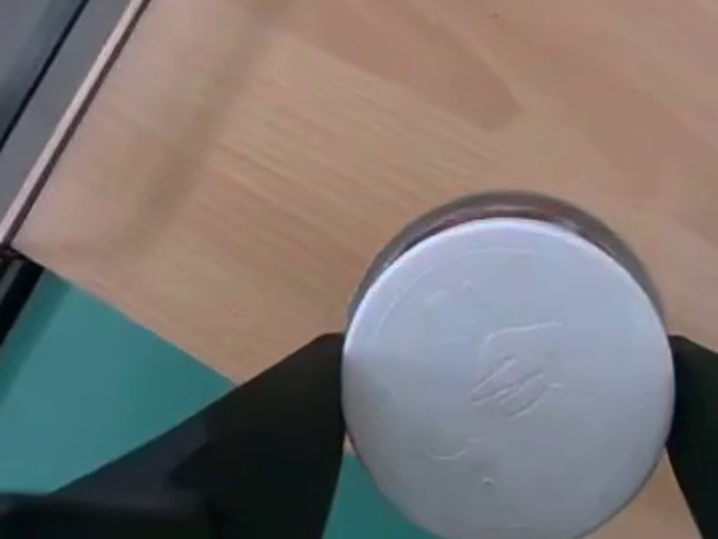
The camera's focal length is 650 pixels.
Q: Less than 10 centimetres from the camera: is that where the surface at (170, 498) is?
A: yes
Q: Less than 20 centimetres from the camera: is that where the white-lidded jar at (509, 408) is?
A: yes
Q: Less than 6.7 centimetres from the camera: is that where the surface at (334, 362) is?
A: no
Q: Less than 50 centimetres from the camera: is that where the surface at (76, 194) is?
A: yes
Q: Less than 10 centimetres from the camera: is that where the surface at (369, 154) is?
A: no
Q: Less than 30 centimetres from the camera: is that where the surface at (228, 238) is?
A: yes
